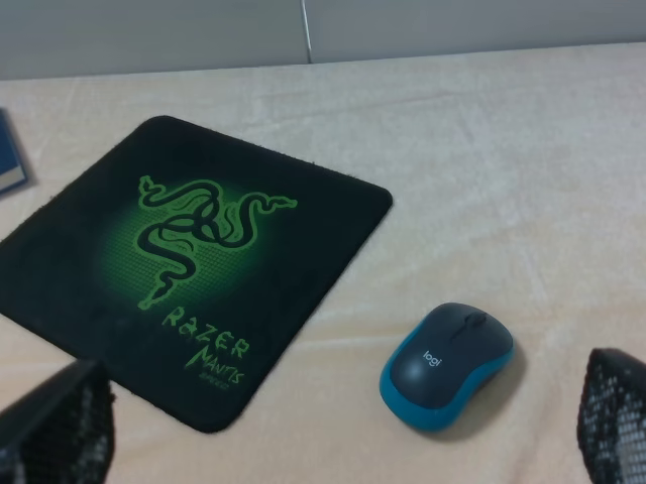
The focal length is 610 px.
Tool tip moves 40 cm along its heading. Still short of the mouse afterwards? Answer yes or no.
No.

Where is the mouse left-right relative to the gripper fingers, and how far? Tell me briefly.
8.0 cm right, roughly.

